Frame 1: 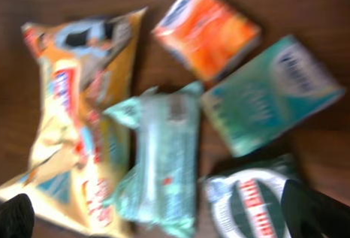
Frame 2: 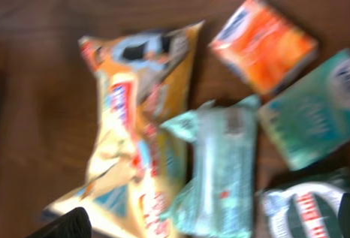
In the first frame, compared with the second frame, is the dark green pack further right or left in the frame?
Left.

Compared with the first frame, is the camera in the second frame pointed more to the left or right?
Left.

